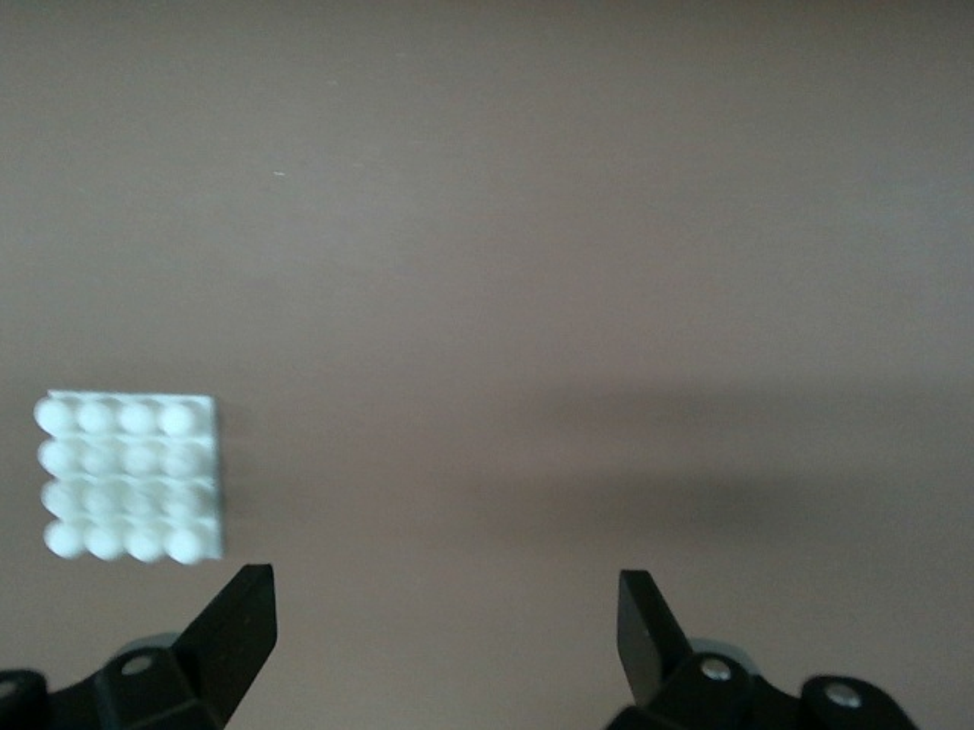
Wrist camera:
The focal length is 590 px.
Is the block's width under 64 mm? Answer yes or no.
no

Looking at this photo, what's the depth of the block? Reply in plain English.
Measured from the camera, the block is 431 mm away.

